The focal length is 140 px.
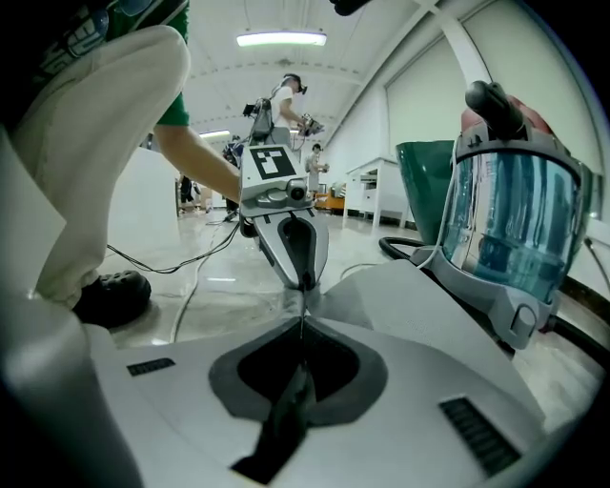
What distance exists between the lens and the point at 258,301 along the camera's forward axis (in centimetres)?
25.4

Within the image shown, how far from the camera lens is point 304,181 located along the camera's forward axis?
19.1 centimetres

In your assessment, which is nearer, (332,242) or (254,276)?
(254,276)

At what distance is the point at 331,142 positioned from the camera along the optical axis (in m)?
4.366

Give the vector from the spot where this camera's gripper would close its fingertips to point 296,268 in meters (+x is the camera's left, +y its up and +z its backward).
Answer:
(0.001, 0.030, -0.050)

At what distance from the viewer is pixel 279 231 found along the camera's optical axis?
0.174 m

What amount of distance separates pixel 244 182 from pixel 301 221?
3.48 inches

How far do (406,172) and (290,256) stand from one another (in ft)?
3.154

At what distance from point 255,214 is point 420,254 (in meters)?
0.389

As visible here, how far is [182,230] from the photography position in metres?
0.877

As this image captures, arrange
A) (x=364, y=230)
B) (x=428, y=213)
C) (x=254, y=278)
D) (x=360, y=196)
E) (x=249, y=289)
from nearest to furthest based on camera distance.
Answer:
(x=249, y=289)
(x=254, y=278)
(x=428, y=213)
(x=364, y=230)
(x=360, y=196)

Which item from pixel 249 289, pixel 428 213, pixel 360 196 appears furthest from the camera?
pixel 360 196

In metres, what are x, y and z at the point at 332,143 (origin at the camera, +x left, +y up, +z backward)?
(-0.961, 3.563, -4.257)

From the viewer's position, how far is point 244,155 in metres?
0.163

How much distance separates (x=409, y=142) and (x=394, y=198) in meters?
0.942

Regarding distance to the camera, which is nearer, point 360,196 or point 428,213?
point 428,213

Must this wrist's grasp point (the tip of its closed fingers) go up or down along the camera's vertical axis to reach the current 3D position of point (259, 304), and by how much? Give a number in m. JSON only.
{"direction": "down", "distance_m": 0.051}

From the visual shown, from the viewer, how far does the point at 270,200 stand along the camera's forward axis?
0.586 feet

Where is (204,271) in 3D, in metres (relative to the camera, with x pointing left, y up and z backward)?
(0.272, -0.065, -0.345)

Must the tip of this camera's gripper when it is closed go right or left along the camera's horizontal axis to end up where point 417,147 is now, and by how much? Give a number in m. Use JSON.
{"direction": "right", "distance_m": 0.619}

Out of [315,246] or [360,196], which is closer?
[315,246]

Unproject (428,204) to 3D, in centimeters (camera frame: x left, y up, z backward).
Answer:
(-67.3, 23.3, -61.9)

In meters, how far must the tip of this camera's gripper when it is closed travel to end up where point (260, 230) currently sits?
0.107

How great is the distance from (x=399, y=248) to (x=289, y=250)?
68.3 cm

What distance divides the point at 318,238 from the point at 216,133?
5.559m

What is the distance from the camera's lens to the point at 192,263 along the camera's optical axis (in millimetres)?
381

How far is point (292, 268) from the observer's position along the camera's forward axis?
0.154 metres
